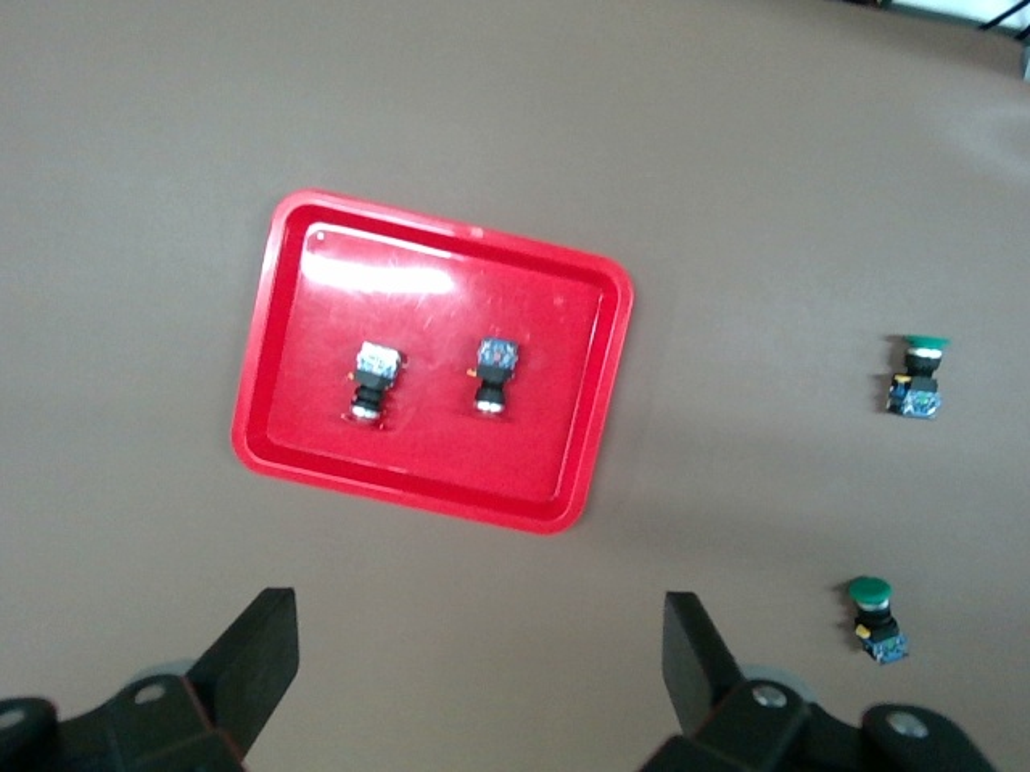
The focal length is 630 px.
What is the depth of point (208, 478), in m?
0.60
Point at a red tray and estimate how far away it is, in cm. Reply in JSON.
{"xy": [356, 272], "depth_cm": 58.9}
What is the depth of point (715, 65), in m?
0.58
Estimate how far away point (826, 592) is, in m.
0.64
